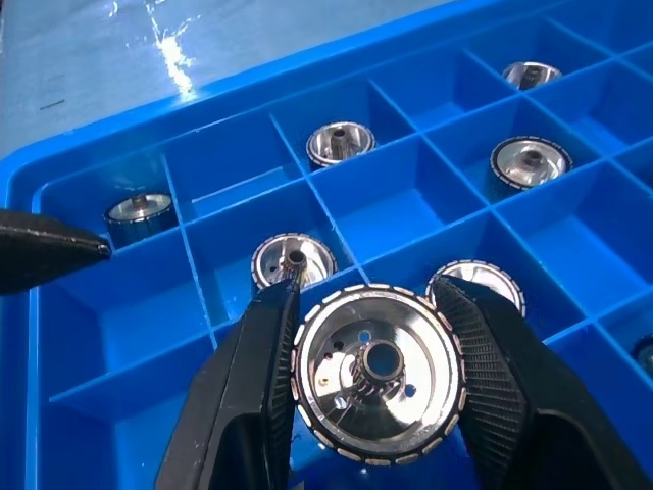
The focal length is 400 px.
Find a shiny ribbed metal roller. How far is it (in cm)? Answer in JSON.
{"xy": [380, 392], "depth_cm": 8.3}
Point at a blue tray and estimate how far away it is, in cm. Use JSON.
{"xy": [105, 346], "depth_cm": 16.6}
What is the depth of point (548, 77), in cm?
20.8
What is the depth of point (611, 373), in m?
0.12
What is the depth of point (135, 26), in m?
0.35
